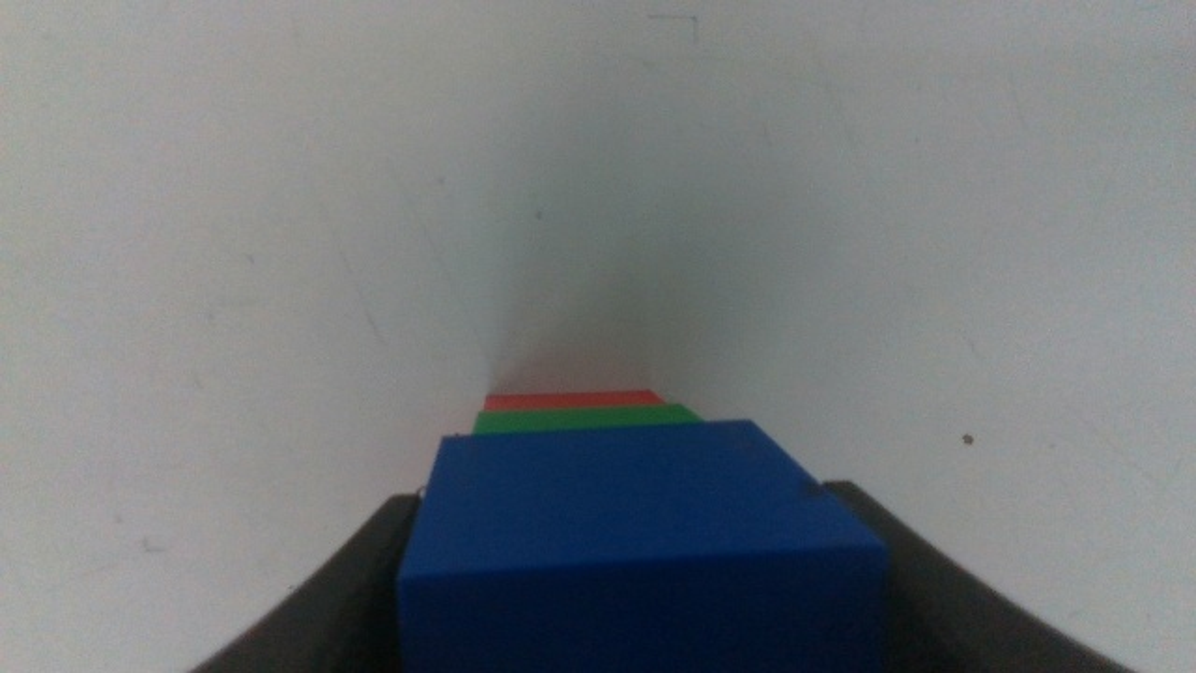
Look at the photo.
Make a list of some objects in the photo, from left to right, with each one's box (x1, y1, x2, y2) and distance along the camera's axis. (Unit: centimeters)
green block: [473, 404, 701, 434]; 24.3 cm
red block: [484, 391, 665, 411]; 24.9 cm

